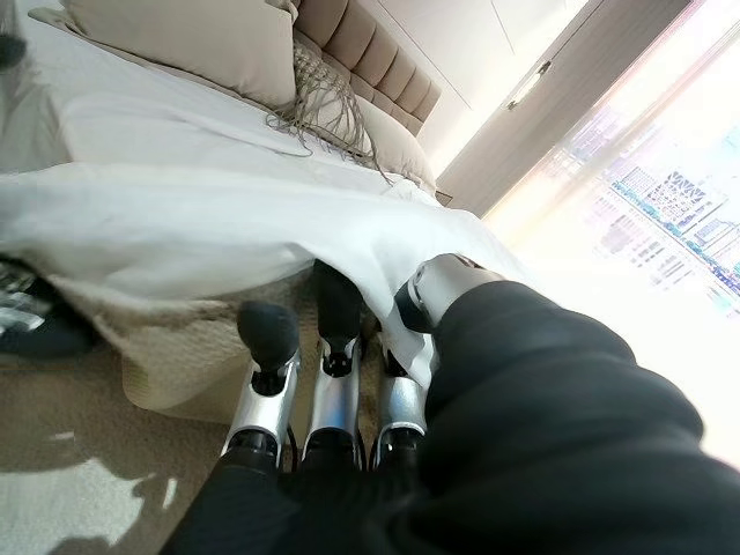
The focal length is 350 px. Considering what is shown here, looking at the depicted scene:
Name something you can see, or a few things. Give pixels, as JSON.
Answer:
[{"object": "padded headboard", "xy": [376, 64]}]

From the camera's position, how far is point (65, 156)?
1.645 ft
